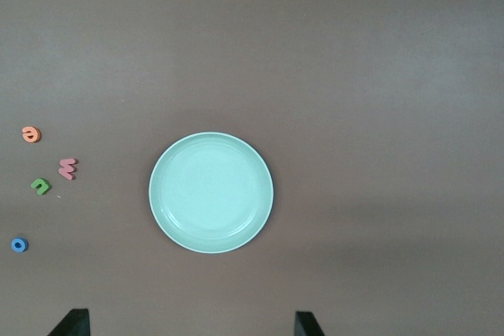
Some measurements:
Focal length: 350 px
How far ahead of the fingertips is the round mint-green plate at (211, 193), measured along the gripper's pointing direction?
Around 0.417 m
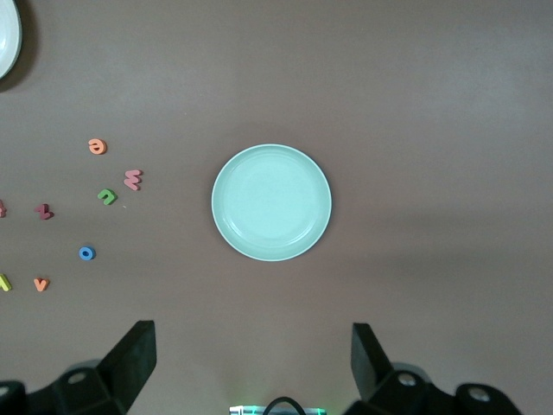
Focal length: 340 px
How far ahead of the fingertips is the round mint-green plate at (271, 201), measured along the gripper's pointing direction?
Around 0.415 m
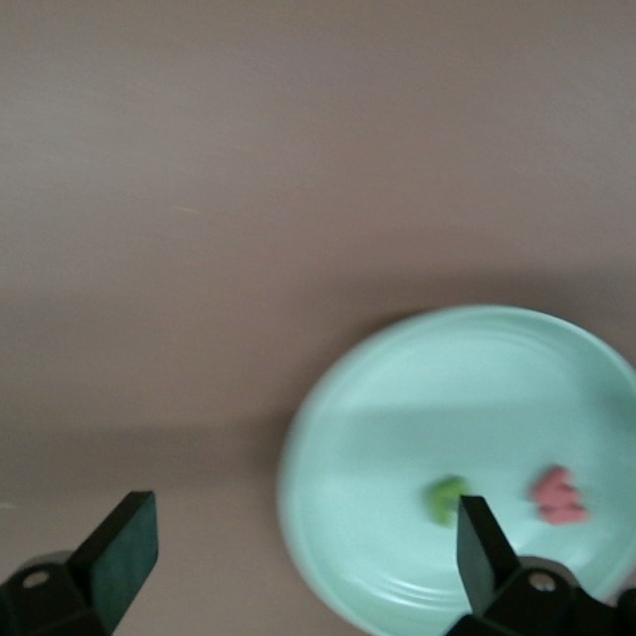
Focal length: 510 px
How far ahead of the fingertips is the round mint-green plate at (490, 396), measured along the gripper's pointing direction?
Around 0.110 m
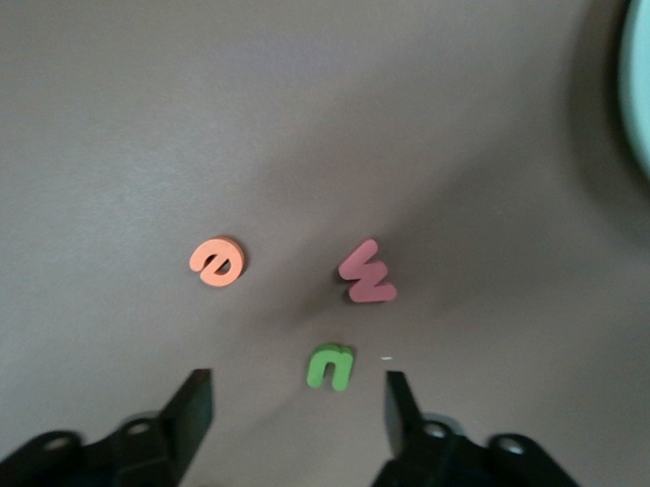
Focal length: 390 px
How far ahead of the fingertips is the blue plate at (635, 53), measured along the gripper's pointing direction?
Around 0.037 m
